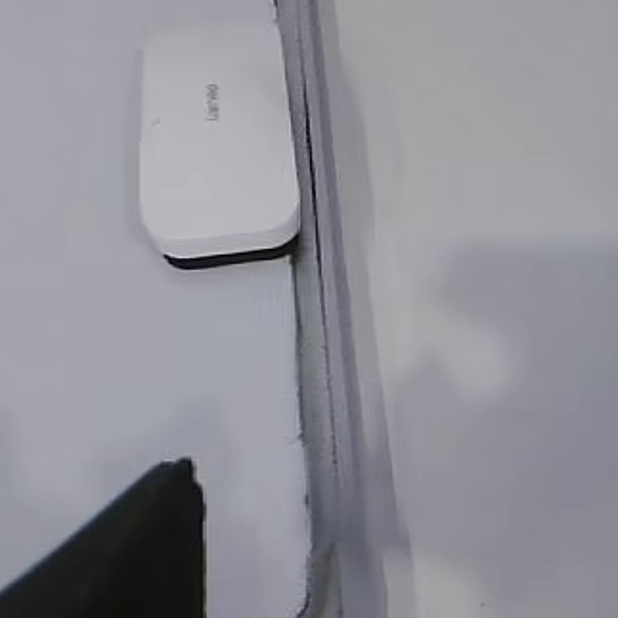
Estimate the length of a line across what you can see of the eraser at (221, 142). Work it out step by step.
Real span ≈ 6.0 cm
Edge pixels: (141, 151), (291, 135)
Span in the image = sqrt((291 - 141)^2 + (151 - 135)^2) = 151 px
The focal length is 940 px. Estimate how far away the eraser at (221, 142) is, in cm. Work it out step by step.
Depth = focal length * real span / span in the image = 940 * 6.0 / 151 = 37.4 cm
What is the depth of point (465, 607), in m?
0.313
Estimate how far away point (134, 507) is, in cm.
10.1
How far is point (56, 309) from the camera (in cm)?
37.2
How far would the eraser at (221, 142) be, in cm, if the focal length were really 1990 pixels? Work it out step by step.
Depth = focal length * real span / span in the image = 1990 * 6.0 / 151 = 79.1 cm
